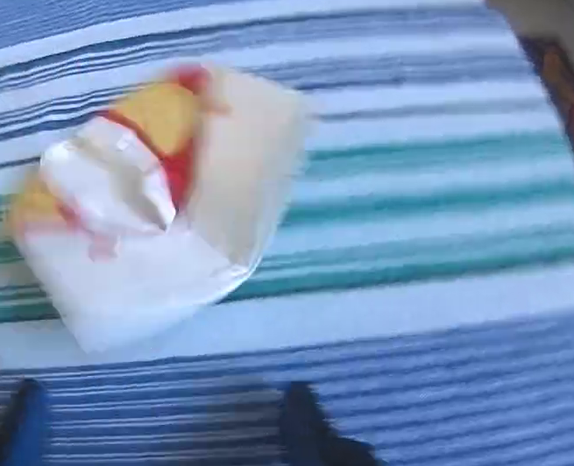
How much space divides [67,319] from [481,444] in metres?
0.112

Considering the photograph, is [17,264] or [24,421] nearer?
[24,421]

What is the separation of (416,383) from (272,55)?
0.405ft

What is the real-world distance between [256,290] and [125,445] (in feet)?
0.172

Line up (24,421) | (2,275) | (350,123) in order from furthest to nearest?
(350,123) → (2,275) → (24,421)

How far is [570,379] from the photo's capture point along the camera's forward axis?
0.422 feet

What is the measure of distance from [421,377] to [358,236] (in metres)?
0.043

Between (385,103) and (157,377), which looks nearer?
(157,377)

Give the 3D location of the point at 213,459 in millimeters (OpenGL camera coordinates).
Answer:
(-16, -54, -119)

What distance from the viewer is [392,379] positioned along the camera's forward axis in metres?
0.130

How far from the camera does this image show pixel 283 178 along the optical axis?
0.509 feet

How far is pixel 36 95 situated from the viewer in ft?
0.604

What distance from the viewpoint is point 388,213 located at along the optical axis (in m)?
0.155

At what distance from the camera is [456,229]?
0.152m

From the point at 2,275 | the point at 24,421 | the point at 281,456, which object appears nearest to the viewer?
the point at 24,421

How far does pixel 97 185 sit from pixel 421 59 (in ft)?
0.409

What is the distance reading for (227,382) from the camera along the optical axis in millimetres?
129

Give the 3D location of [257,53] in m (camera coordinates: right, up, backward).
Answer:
(-0.009, 0.066, -0.191)

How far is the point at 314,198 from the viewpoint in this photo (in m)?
0.157

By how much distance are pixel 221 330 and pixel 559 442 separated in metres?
0.095

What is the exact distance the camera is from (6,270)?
0.145m

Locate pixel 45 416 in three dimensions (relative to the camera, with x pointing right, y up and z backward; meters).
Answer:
(-0.050, -0.040, -0.102)

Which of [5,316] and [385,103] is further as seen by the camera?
[385,103]
